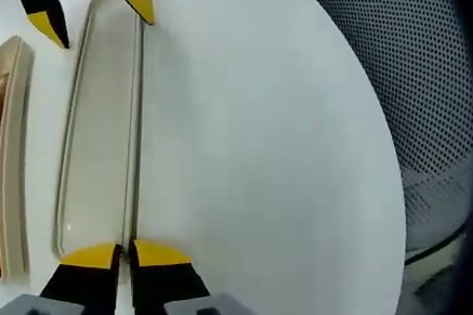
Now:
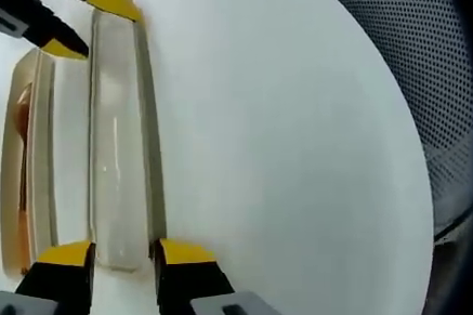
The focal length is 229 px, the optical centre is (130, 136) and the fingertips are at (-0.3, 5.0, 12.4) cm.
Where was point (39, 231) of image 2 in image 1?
[8, 225]
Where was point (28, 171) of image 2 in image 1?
out of view
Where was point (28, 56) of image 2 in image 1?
[7, 45]
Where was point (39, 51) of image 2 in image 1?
[20, 39]
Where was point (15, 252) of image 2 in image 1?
out of view
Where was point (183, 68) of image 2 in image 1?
[171, 69]
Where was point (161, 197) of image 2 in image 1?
[136, 197]
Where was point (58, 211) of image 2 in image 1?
[28, 206]
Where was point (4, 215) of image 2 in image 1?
out of view
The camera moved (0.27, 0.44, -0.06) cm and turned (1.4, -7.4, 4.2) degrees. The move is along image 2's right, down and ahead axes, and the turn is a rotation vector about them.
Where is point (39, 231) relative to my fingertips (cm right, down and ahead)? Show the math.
In image 1: (8, 225)
Lens distortion: too large to triangulate
Estimated depth ≈ 15.4 cm
Right of the camera ≈ -7.0 cm
Down from the camera ≈ 7.2 cm
Offset = (right, down, depth) − fingertips = (-7.0, 7.2, 15.4) − (-0.3, 5.0, 12.4) = (-6.7, 2.2, 3.0) cm
Between the fingers? no
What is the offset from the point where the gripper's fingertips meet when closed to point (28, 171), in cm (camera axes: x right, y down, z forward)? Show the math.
In image 1: out of view, so can't triangulate
Estimated depth ≈ 16.8 cm
Right of the camera ≈ -8.1 cm
Down from the camera ≈ 2.8 cm
Offset = (right, down, depth) − fingertips = (-8.1, 2.8, 16.8) − (-0.3, 5.0, 12.4) = (-7.8, -2.2, 4.4) cm
Between the fingers? no
